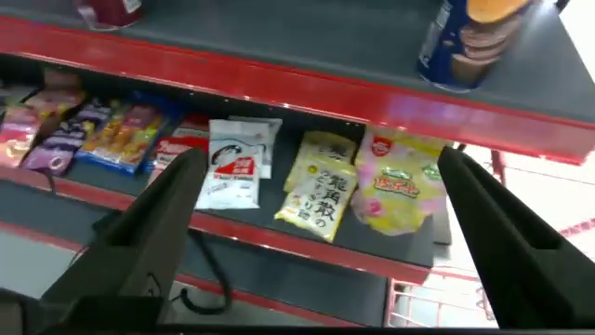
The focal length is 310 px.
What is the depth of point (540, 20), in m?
0.34
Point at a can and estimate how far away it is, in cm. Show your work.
Position in the image: (476, 24)
Endpoints: (437, 16), (501, 52)
Span in the image = √((501 − 437)² + (52 − 16)²) = 73 px
Real span ≈ 5.6 cm
Depth = focal length × real span / span in the image = 310 × 5.6 / 73 = 23.8 cm
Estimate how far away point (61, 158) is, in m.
0.72
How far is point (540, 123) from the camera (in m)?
0.26
